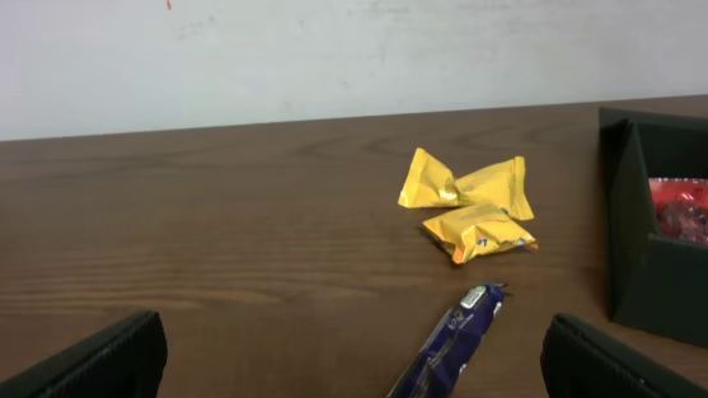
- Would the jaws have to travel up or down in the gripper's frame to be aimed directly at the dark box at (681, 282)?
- down
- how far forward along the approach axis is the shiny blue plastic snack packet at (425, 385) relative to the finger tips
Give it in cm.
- about 7.8 cm
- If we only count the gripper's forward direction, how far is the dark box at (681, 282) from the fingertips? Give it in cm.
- about 12.1 cm
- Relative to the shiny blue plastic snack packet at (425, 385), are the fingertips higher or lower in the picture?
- higher
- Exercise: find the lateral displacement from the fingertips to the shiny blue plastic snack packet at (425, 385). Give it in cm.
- 4.1 cm right
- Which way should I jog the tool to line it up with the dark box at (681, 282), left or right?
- right
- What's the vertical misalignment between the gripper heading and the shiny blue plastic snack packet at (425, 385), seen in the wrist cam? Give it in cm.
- 11.6 cm down
